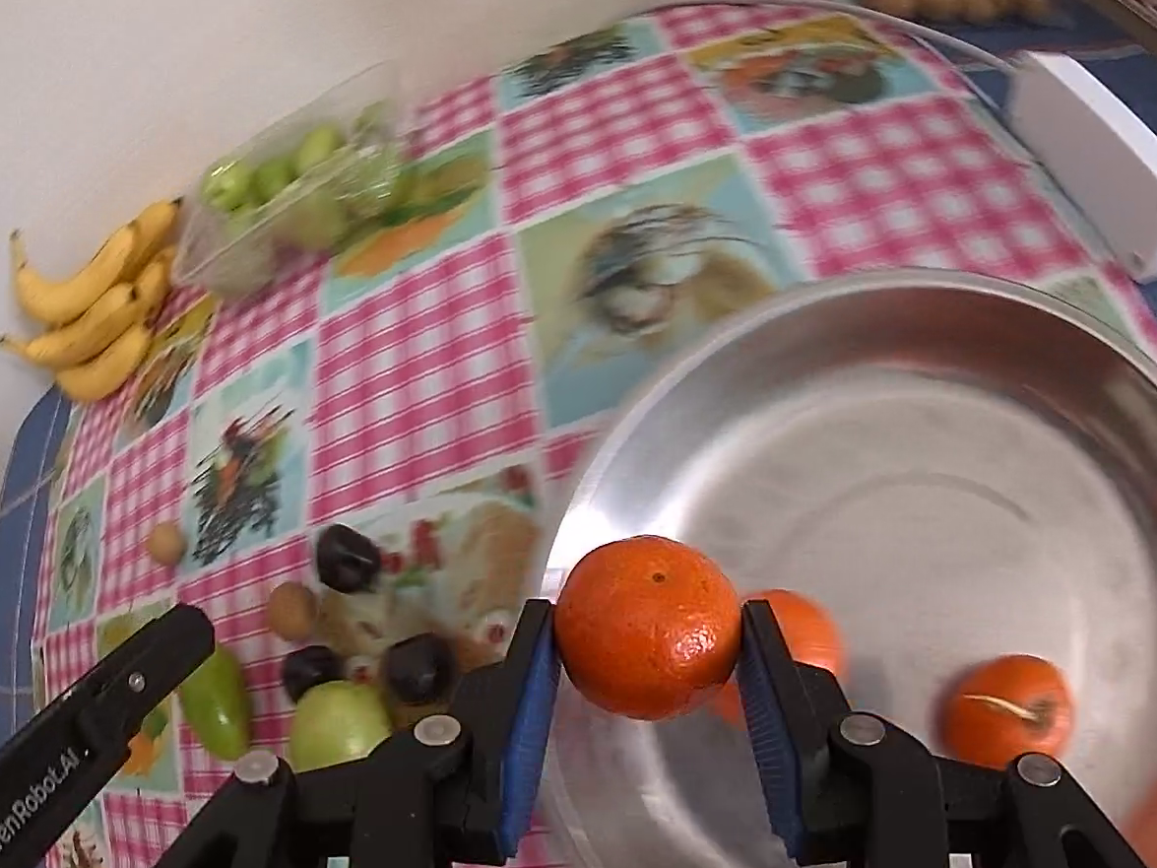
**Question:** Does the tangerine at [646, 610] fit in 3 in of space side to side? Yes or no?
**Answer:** Yes

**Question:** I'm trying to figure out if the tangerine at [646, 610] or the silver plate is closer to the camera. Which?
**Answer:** tangerine

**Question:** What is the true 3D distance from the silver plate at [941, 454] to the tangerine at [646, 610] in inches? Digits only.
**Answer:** 5

